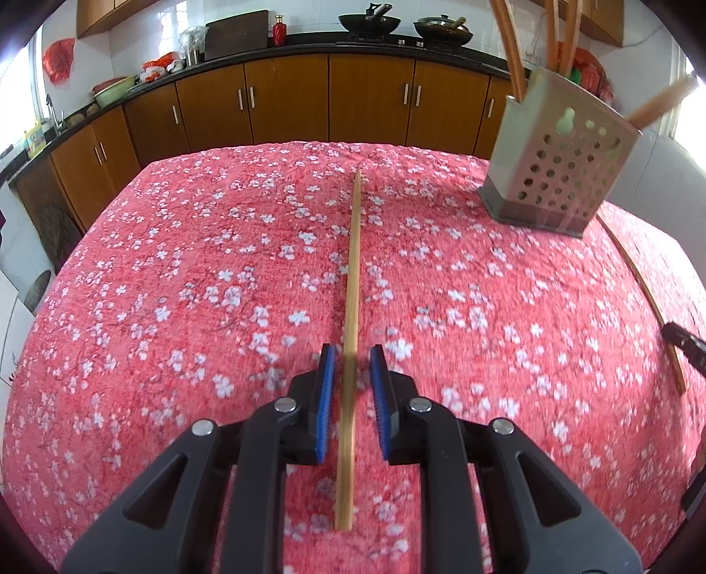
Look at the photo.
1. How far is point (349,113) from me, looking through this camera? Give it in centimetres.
108.3
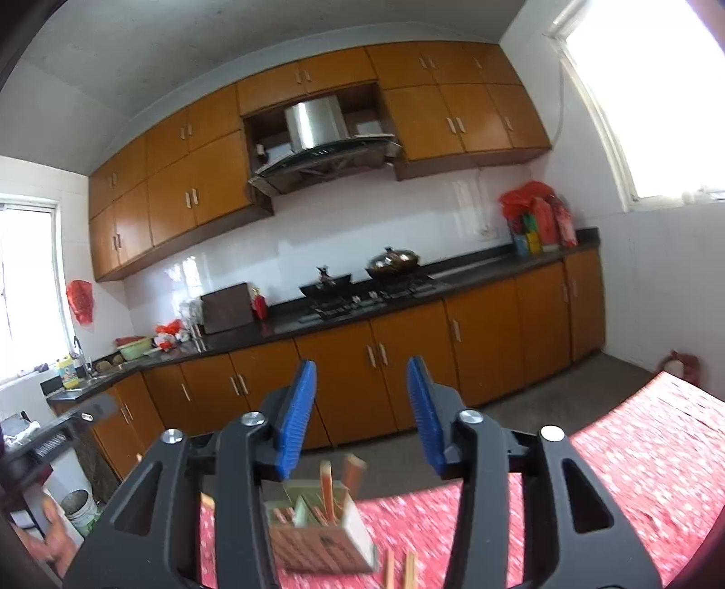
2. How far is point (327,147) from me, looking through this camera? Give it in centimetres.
135.8
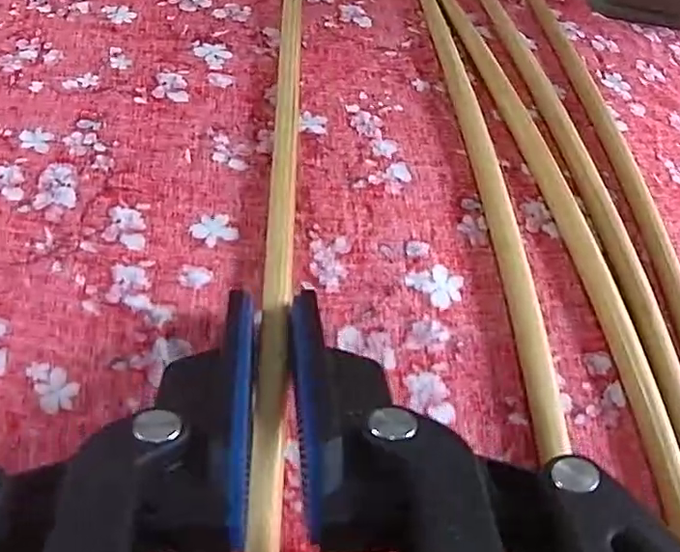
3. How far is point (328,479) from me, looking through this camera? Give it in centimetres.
7.3
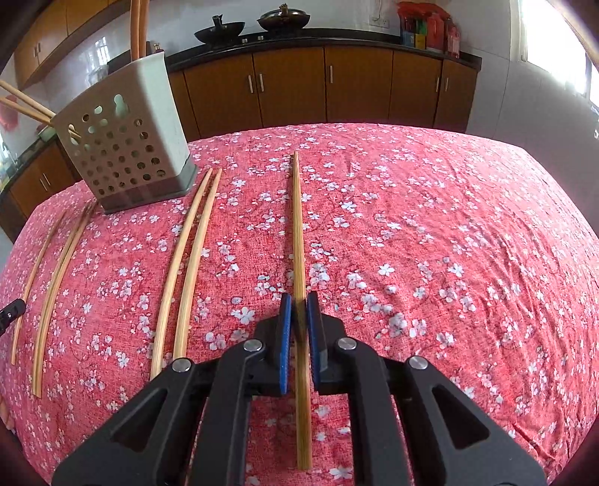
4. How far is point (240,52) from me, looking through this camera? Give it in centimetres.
86.3
